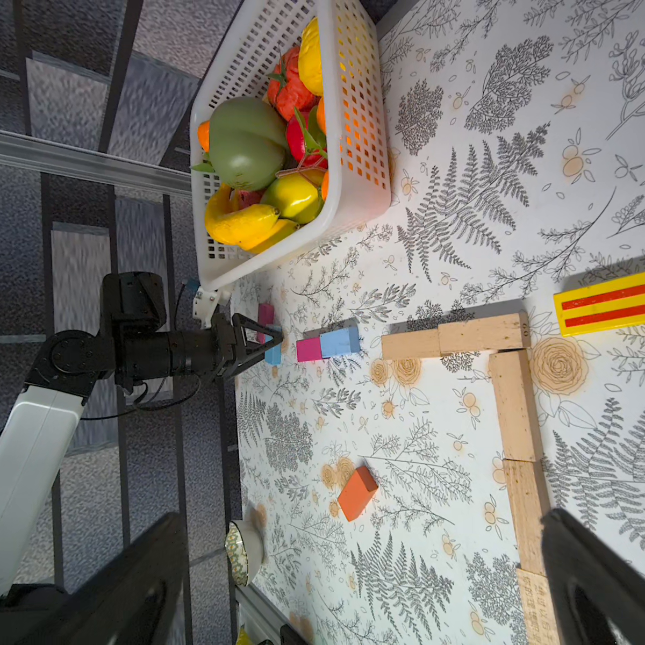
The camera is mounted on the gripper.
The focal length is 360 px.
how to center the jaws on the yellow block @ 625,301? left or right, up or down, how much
15.8 cm to the right, then 0.3 cm up
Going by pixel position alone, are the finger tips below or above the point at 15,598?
above
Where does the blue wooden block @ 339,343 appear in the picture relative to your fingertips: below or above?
above
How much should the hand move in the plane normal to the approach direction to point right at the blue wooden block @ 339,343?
2.8 cm to the left, then 12.5 cm down
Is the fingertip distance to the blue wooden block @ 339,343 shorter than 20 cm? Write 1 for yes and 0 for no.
0
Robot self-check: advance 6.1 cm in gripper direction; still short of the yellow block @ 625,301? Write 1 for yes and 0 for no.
1
